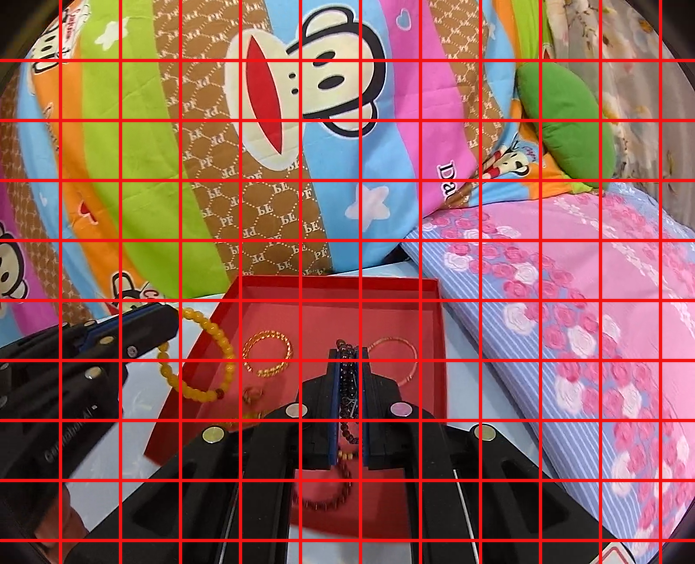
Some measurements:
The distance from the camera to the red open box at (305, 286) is 31 cm.
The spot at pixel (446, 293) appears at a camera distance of 28 cm.
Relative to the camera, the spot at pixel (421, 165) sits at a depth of 32 cm.
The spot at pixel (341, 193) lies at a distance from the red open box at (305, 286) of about 12 cm.
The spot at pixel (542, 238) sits 31 cm from the camera.
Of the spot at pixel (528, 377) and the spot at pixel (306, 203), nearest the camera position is the spot at pixel (528, 377).
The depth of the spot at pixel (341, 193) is 30 cm.
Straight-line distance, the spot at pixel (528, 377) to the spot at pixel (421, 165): 28 cm.
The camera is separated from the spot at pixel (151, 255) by 30 cm.
